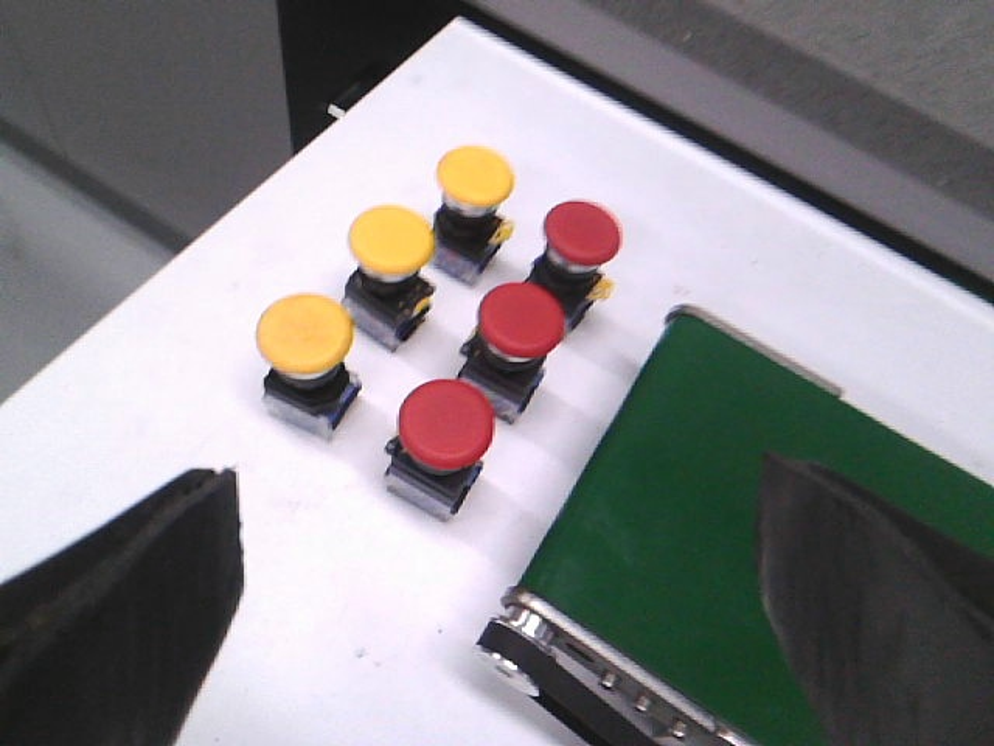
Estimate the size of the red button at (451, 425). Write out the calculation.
Real size ≈ 3.7 cm
Endpoints: (398, 425), (493, 425)
Size in the image = 493 − 398 = 95 px
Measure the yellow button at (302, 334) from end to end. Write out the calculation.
Real size ≈ 3.8 cm
Endpoints: (257, 334), (353, 334)
Size in the image = 353 − 257 = 96 px
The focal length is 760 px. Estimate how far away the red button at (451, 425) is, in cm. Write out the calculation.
Distance = focal length × real size ÷ size in the image = 760 × 3.7 ÷ 95 = 29.6 cm
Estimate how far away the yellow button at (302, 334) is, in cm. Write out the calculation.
Distance = focal length × real size ÷ size in the image = 760 × 3.8 ÷ 96 = 30.1 cm
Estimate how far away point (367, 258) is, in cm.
33.0
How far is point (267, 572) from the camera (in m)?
0.33
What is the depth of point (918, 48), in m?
0.43
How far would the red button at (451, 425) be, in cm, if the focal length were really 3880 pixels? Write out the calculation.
Distance = focal length × real size ÷ size in the image = 3880 × 3.7 ÷ 95 = 151.1 cm
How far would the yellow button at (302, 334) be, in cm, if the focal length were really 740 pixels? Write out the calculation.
Distance = focal length × real size ÷ size in the image = 740 × 3.8 ÷ 96 = 29.3 cm
